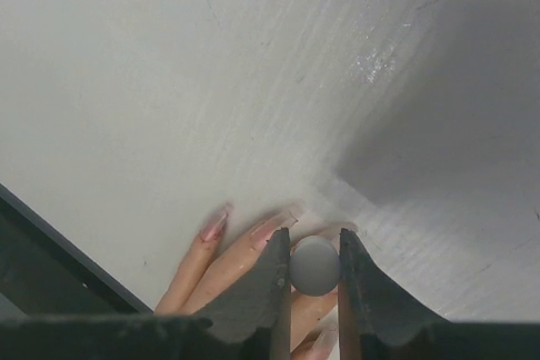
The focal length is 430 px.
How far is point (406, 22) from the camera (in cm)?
11.8
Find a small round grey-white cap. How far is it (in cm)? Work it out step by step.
Location: (313, 259)
Opposite edges: (314, 236), (314, 296)
Size in pixels = 296 - 236 = 60 px
Physical size ~ 1.8 cm
Depth = focal length * physical size / size in pixels = 430 * 1.8 / 60 = 12.9 cm
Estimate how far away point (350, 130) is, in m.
0.14
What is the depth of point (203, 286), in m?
0.20
